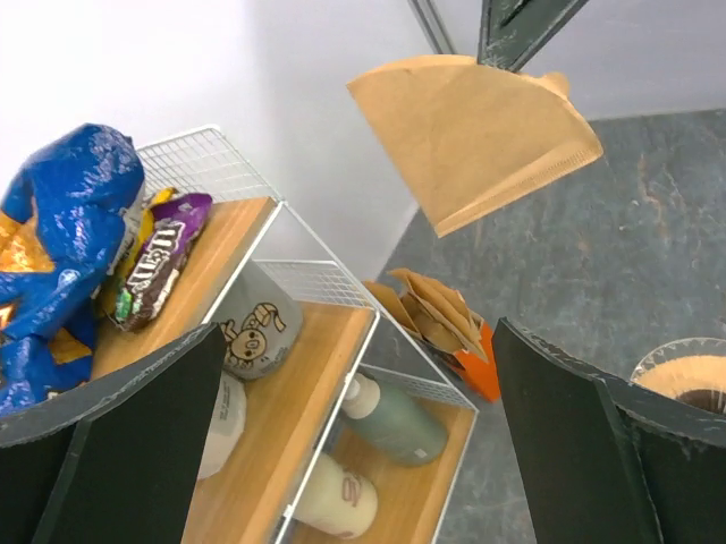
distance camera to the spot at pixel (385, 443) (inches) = 22
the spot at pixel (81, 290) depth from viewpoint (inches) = 13
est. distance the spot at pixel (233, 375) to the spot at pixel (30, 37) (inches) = 16
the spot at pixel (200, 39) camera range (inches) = 25
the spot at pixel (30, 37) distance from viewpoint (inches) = 20
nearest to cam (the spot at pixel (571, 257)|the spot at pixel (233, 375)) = spot at pixel (233, 375)
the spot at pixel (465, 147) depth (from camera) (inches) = 12
